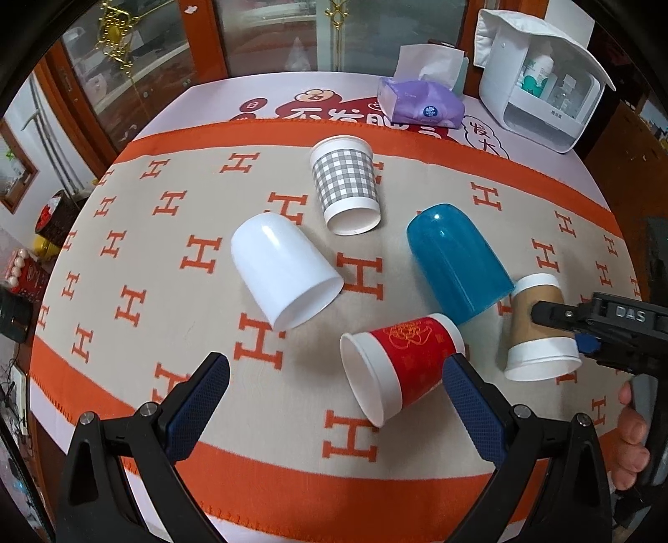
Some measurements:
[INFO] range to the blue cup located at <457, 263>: 191 millimetres
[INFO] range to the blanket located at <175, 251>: 258 millimetres
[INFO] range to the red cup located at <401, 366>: 149 millimetres
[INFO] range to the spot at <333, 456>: 178 millimetres
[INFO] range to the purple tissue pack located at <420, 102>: 324 millimetres
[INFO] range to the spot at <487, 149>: 347 millimetres
